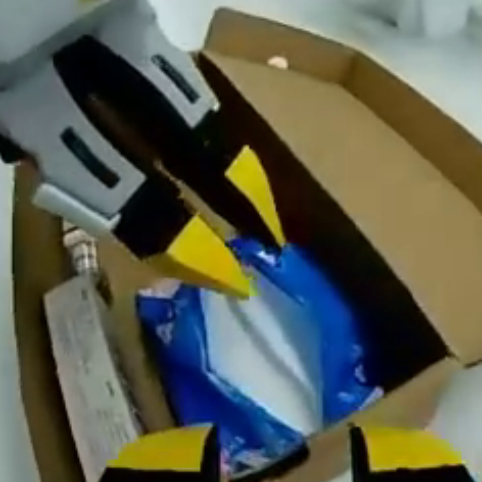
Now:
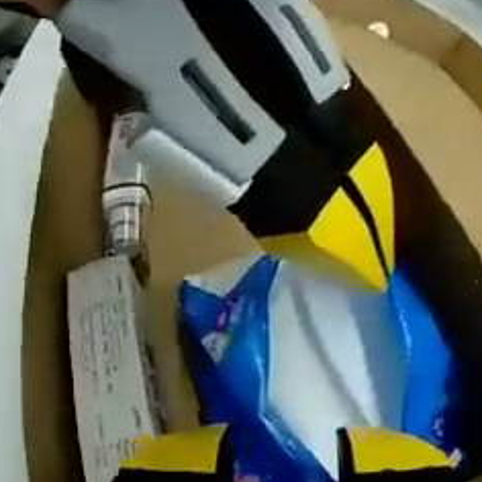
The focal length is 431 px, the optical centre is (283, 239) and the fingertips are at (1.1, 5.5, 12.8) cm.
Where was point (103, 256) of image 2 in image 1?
[68, 279]
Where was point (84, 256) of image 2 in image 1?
[54, 281]
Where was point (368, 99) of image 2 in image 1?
[259, 123]
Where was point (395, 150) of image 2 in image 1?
[286, 159]
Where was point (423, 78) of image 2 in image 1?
[324, 99]
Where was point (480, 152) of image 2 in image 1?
[385, 156]
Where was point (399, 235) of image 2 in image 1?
[287, 223]
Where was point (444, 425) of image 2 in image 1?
[363, 371]
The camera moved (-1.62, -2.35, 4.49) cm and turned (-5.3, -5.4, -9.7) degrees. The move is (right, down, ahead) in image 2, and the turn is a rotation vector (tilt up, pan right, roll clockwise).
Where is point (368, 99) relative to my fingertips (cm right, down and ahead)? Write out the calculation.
Same point in image 1: (259, 123)
Lens distortion: too large to triangulate
Estimated depth ≈ 19.0 cm
Right of the camera ≈ 4.0 cm
Down from the camera ≈ -6.5 cm
From the fingertips = (right, down, depth) - fingertips = (4.0, -6.5, 19.0) - (1.1, 5.5, 12.8) = (2.9, -12.0, 6.2) cm
Between the fingers? no
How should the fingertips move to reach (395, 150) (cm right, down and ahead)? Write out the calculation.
Same point in image 1: (286, 159)
Lens distortion: too large to triangulate
Estimated depth ≈ 17.7 cm
Right of the camera ≈ 4.8 cm
Down from the camera ≈ -3.8 cm
From the fingertips = (right, down, depth) - fingertips = (4.8, -3.8, 17.7) - (1.1, 5.5, 12.8) = (3.7, -9.3, 4.9) cm
Between the fingers? no
